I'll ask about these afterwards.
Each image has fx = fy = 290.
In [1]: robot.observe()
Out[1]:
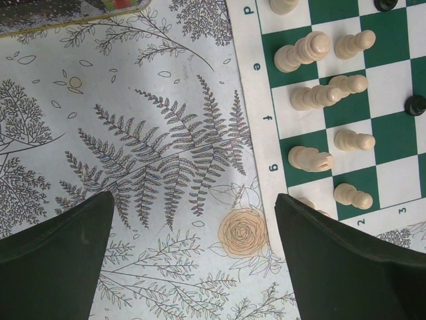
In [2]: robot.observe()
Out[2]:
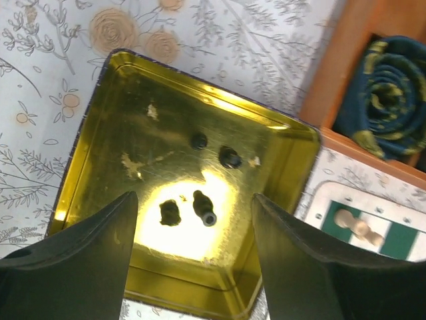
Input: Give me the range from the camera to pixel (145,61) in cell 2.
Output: Estimated at 195 millimeters.
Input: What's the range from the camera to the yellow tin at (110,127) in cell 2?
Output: It's roughly 236 millimeters from the lens.
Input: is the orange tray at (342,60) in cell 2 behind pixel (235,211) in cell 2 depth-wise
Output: No.
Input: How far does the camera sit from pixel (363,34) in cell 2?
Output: I'd estimate 221 millimeters.
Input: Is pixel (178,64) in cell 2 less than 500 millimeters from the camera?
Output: Yes.
